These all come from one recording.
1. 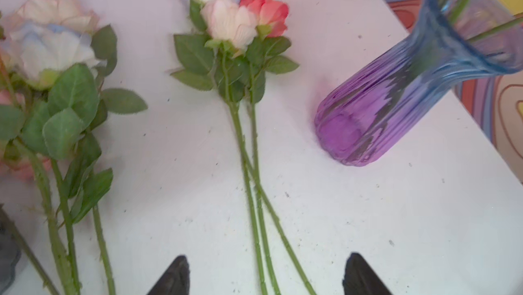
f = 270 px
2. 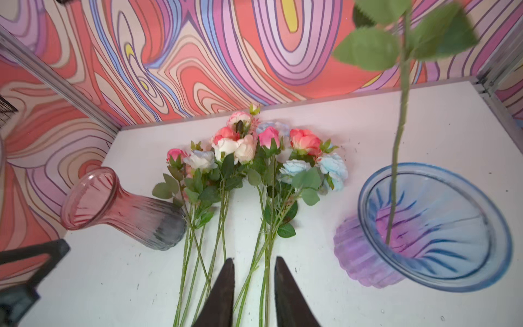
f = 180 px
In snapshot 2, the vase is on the left.
